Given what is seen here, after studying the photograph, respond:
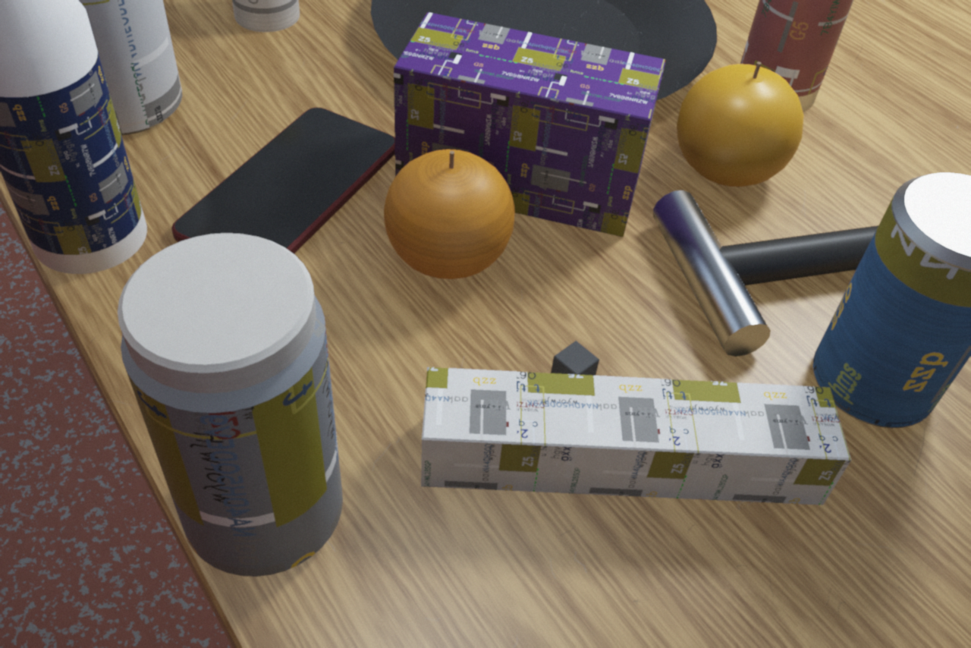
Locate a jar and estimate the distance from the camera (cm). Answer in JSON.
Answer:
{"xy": [237, 398], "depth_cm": 32.0}

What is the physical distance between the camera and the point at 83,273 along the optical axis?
53.0 cm

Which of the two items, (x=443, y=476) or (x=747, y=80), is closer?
(x=443, y=476)

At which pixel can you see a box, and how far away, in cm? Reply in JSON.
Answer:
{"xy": [630, 436], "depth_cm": 42.8}

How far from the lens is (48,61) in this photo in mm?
436

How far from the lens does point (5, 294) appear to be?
1.426 metres

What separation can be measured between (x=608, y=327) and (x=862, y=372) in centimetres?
13.5

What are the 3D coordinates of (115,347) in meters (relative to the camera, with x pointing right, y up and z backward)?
(-0.195, -0.013, -0.496)

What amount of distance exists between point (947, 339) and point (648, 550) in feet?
0.555

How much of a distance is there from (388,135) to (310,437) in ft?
1.008

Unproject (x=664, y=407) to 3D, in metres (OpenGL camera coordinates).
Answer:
(0.084, -0.039, -0.440)

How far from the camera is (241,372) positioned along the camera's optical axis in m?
0.312

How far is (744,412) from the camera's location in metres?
0.441

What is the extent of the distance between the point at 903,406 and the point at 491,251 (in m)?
0.226

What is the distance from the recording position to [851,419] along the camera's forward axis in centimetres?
49.3

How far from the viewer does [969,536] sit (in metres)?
0.451

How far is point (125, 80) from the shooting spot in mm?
580

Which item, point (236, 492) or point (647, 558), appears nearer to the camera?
point (236, 492)

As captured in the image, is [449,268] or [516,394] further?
[449,268]
